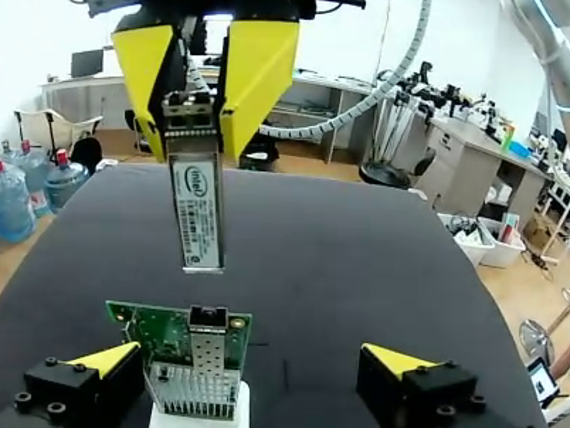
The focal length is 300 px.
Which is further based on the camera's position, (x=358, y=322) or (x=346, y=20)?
(x=346, y=20)

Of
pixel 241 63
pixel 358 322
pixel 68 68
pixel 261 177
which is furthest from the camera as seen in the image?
pixel 68 68

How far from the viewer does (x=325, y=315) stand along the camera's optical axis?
12.27 inches

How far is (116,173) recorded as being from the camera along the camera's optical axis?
19.72 inches

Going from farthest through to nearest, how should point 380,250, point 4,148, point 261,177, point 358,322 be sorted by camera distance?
1. point 4,148
2. point 261,177
3. point 380,250
4. point 358,322

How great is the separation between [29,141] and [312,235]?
2.11 m

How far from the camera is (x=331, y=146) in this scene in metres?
2.72

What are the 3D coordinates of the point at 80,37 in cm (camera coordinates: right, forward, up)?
(-197.2, 209.3, 186.9)

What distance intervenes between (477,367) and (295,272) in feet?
0.87

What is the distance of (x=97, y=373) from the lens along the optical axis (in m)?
0.06

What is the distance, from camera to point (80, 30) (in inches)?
80.73

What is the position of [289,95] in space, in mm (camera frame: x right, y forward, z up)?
(66, 2630, 1102)

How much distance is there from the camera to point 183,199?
0.10 metres

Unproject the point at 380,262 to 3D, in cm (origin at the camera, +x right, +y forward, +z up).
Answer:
(13.7, 40.5, -6.7)

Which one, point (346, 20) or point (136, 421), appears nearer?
point (136, 421)

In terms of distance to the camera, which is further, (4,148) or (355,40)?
(355,40)

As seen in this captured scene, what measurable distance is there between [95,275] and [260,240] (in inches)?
8.63

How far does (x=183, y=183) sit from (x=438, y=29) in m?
3.24

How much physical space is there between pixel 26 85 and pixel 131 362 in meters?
2.71

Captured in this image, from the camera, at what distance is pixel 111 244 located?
1.127ft

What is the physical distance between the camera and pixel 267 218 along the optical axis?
0.45 m

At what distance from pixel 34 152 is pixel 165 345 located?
6.561 feet

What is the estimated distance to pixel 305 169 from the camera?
2582mm
